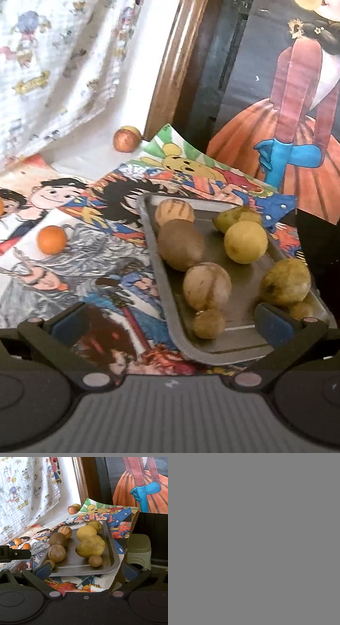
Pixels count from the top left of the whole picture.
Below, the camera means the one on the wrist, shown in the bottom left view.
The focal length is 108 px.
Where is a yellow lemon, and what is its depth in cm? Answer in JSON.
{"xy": [86, 531], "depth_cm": 31.8}
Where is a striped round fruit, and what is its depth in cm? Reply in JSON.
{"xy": [57, 553], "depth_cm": 26.7}
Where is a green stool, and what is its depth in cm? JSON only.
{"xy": [139, 547], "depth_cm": 68.8}
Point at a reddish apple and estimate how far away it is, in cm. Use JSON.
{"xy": [72, 509], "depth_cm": 71.5}
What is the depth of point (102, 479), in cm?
82.6
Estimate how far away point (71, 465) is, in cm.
66.8
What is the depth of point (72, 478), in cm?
72.5
